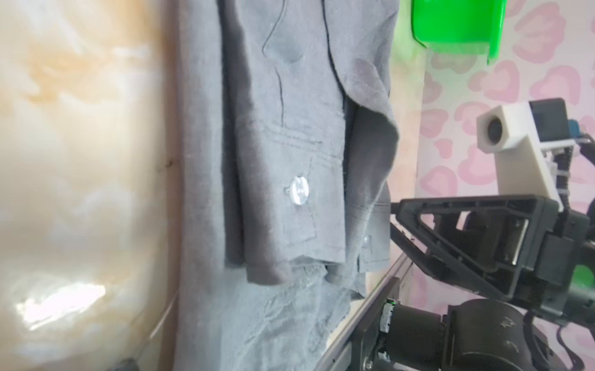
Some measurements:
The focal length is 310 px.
Looking through the camera, the spot at (409, 202) is about 9.0 inches away.
Along the camera's viewing axis, the spot at (64, 185) is 2.7 inches out.
A string stretched from the spot at (504, 333) to the spot at (417, 32) would measure 14.1 inches.
The image puts the spot at (538, 83) at a depth of 23.8 inches.
From where the picture was taken, the spot at (36, 334) is about 2.5 inches away.
